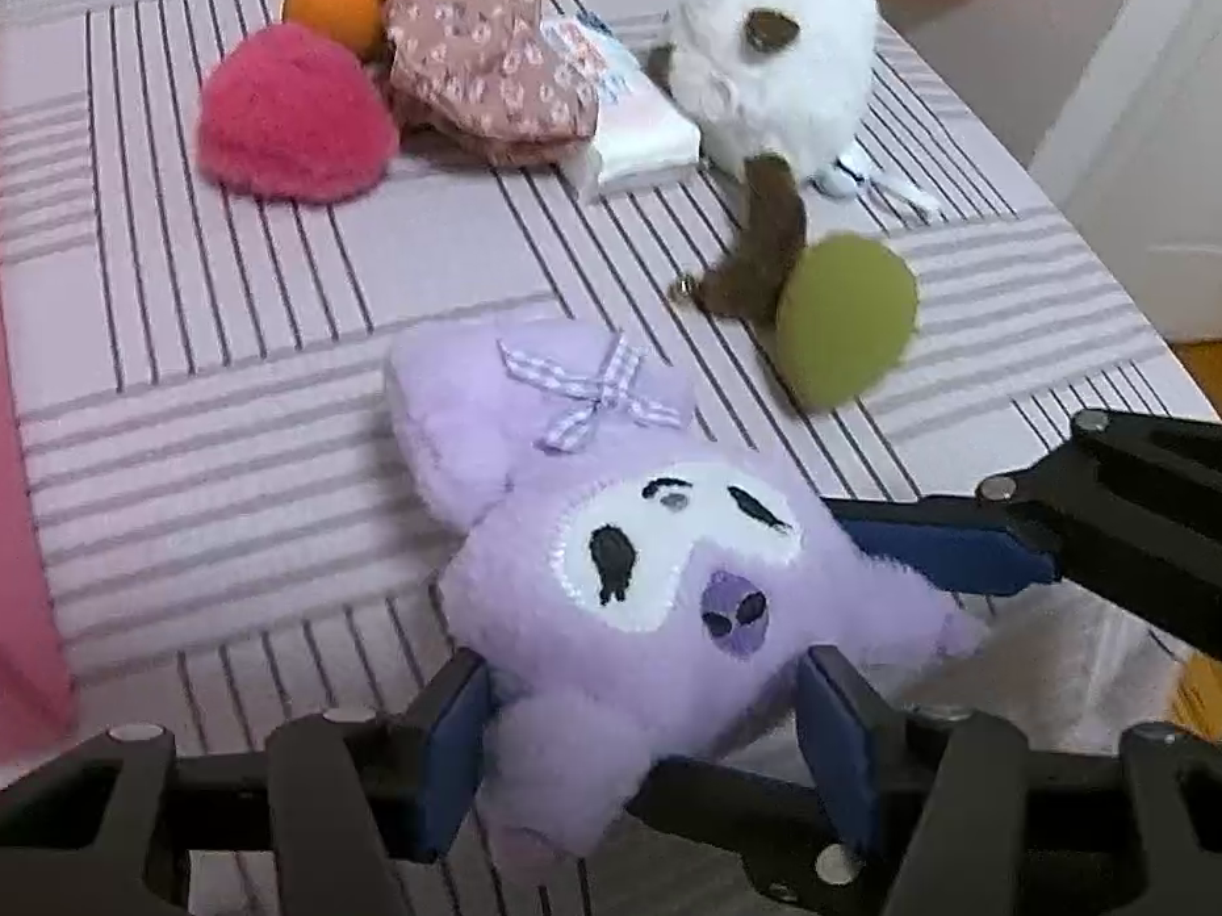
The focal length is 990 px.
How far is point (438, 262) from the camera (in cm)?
28.0
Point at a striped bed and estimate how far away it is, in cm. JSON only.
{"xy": [196, 313], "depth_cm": 25.0}
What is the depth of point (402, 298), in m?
0.27
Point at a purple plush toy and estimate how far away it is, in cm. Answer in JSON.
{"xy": [630, 576], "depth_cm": 15.2}
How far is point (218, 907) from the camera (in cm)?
16.9
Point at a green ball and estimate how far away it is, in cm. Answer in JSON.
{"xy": [846, 313], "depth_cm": 26.1}
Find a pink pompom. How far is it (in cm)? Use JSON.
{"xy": [294, 116], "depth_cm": 25.8}
